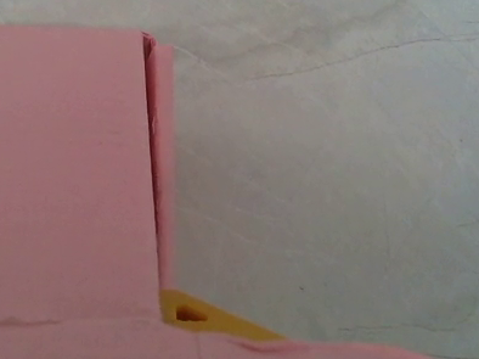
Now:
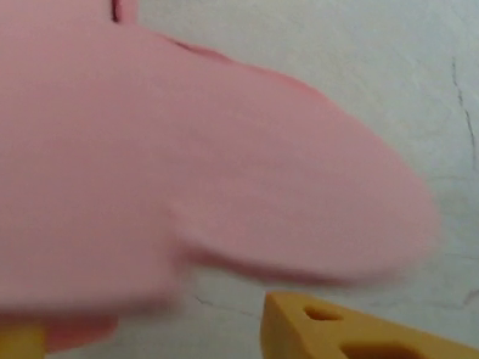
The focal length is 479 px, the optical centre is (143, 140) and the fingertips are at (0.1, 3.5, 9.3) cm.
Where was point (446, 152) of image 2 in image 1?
out of view
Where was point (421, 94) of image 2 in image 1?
[467, 176]
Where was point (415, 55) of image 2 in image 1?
[456, 134]
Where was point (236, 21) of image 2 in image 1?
[267, 103]
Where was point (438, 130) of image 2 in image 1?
out of view
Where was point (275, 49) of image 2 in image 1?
[309, 133]
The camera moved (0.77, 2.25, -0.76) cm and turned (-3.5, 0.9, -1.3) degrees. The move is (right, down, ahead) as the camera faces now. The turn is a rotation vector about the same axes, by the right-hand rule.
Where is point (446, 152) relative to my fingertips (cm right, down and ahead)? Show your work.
In image 1: out of view, so can't triangulate
Estimated depth ≈ 16.9 cm
Right of the camera = (x - centre x) × depth / focal length = (446 - 143) × 16.9 / 479 = 10.7 cm
Down from the camera = (y - centre y) × depth / focal length = (152 - 140) × 16.9 / 479 = 0.4 cm
Offset = (right, down, depth) - fingertips = (10.7, 0.4, 16.9) - (0.1, 3.5, 9.3) = (10.6, -3.1, 7.6) cm
Is that point where the fingertips would close? no
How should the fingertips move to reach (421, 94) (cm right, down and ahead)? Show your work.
In image 1: (467, 176)
Lens distortion: small
Without the rotation = (467, 176) rotated by (3.5, -0.9, 1.3) degrees = (455, 154)
Parallax in y = 154 - 94 = 60 px
Pixels from centre = 154 - 140 = 14 px
Depth = (focal length × move down - pixels from centre × move ahead) / parallax = (479 × 2.25 - 14 × (-0.76)) / 60 = (1077.75 - (-10.64)) / 60 = 1088.39 / 60 = 18.1 cm
Right of the camera = (x - centre x) × depth / focal length = (421 - 143) × 18.1 / 479 = 10.5 cm
Down from the camera = (y - centre y) × depth / focal length = (94 - 140) × 18.1 / 479 = -1.7 cm
Offset = (right, down, depth) - fingertips = (10.5, -1.7, 18.1) - (0.1, 3.5, 9.3) = (10.4, -5.2, 8.8) cm
Is that point where the fingertips would close? no
